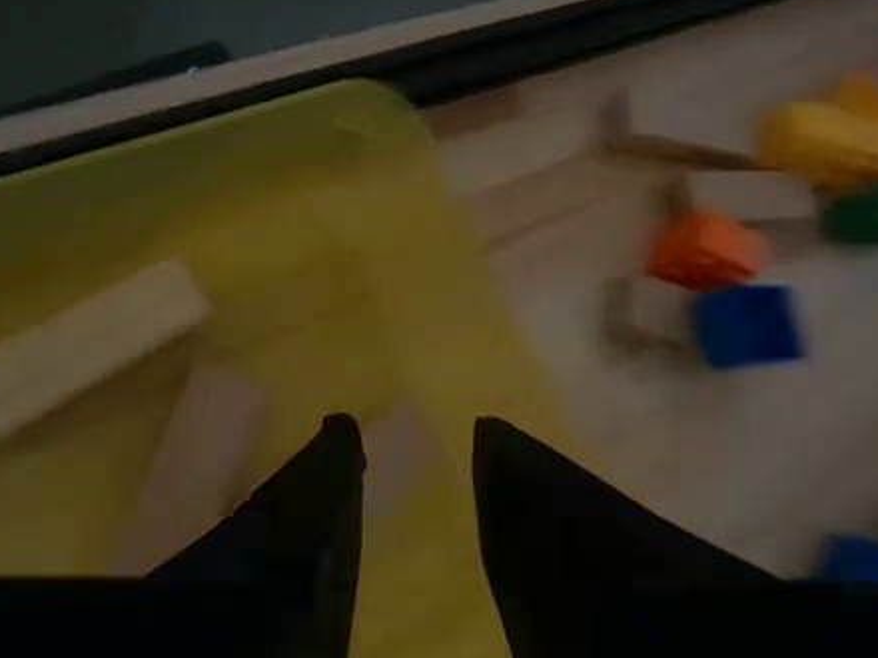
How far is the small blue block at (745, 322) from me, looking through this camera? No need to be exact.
250 mm

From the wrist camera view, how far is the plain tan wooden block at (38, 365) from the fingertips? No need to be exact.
135 mm

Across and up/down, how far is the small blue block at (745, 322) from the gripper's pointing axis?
137 mm right, 24 mm down

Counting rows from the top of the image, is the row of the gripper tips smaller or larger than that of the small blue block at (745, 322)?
larger

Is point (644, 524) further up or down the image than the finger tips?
down

